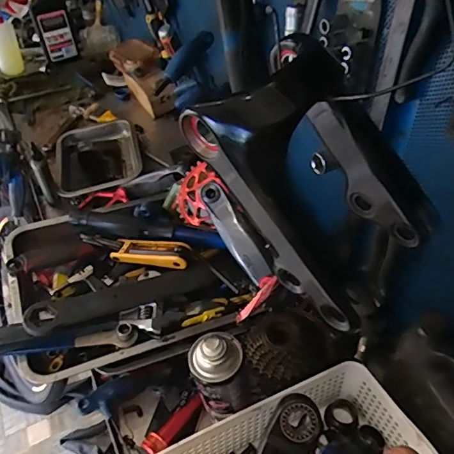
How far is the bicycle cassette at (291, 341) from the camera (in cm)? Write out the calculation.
Opposite edges: (244, 342), (327, 342)
True span ≈ 10.9 cm
Span in pixels = 327 - 244 = 83 px
Focal length ≈ 450 px
Distance = focal length * true span / span in pixels = 450 * 10.9 / 83 = 59.1 cm
